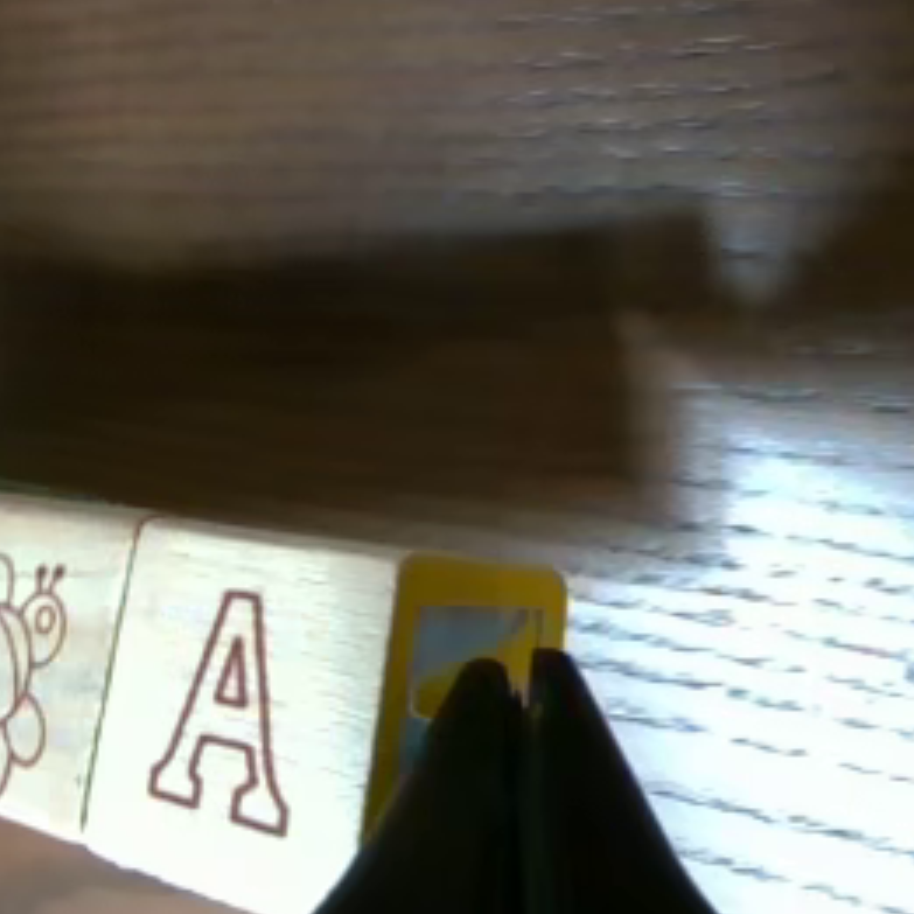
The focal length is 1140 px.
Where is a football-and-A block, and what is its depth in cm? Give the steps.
Location: (152, 677)
Endpoints: (61, 834), (113, 505)
Span in the image = √((113 - 61)² + (834 - 505)²) = 333 px
Physical span ≈ 3.1 cm
Depth = focal length · physical span / span in the image = 1140 · 3.1 / 333 = 10.6 cm
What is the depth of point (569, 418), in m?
0.13
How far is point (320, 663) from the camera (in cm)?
9.6
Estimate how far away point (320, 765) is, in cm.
9.4
